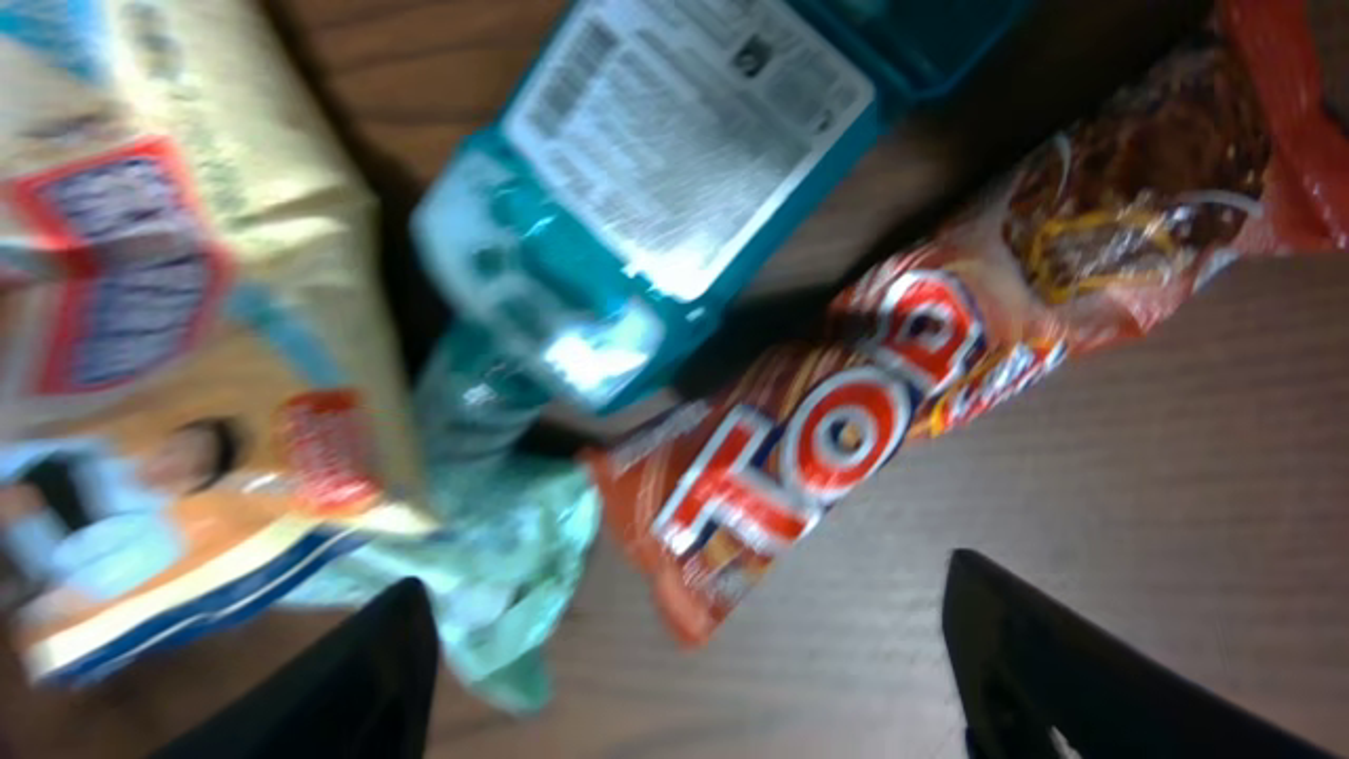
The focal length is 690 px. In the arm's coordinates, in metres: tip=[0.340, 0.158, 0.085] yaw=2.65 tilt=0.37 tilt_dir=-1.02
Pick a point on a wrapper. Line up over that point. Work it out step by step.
Wrapper: at (1196, 180)
Spot straight below the gripper: (752, 479)
Error right in the picture ≈ 0.077 m
Error up in the picture ≈ 0.063 m
Picture right, in the arm's axes = (cos(yaw), sin(yaw)) = (cos(2.65), sin(2.65)) = (-0.882, 0.472)
Picture up, in the arm's axes = (-sin(yaw), cos(yaw)) = (-0.472, -0.882)
Move = error right · picture right + error up · picture up = 0.077 · (-0.882, 0.472) + 0.063 · (-0.472, -0.882) = (-0.098, -0.019) m
Goal = tip + move = (0.340, 0.158) + (-0.098, -0.019) = (0.242, 0.139) m
Length of the move = √((-0.098)² + (-0.019)²) = 0.100 m
Already lined up (within 0.02 m)? 0.100 ≥ 0.02, so no
